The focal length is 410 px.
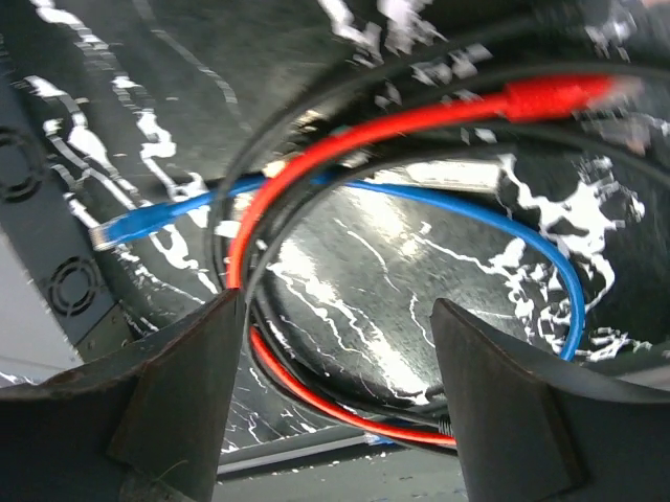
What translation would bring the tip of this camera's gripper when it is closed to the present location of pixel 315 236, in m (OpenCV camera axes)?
(-0.010, -0.029, 0.066)

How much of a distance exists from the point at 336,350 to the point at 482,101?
177 millimetres

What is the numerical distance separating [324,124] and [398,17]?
51mm

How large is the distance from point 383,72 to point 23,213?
0.195 metres

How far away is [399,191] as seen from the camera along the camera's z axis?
18.0cm

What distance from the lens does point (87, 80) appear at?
0.622ft

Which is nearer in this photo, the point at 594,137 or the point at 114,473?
the point at 114,473

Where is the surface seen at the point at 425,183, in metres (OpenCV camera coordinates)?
(0.038, -0.032, 0.180)

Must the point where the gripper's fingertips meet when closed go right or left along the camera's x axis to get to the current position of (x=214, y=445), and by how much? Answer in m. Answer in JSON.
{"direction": "left", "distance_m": 0.034}

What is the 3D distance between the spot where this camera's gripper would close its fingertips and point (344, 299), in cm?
8.8

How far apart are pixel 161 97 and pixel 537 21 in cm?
15.8

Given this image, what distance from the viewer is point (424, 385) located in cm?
26.8

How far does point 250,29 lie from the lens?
16.1cm

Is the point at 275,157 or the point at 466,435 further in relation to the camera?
the point at 275,157

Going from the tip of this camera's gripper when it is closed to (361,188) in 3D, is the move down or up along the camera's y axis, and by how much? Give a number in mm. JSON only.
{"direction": "up", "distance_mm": 49}

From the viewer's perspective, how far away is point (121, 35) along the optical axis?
17.4cm

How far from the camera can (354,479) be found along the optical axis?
363 mm

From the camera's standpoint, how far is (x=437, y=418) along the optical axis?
278 millimetres

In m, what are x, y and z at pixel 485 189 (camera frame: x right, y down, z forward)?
(0.064, -0.029, 0.179)

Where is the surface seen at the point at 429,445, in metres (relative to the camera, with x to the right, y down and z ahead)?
(0.066, 0.139, 0.299)

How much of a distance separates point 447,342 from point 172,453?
83 millimetres

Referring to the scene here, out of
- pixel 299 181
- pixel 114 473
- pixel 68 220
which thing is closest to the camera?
pixel 114 473

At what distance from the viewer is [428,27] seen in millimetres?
148

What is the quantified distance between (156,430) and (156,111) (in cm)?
16.0

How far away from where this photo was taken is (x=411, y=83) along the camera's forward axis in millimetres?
160

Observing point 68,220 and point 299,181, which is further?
point 68,220

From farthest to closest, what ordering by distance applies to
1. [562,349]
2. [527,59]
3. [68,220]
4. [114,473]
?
[68,220] > [562,349] > [527,59] > [114,473]
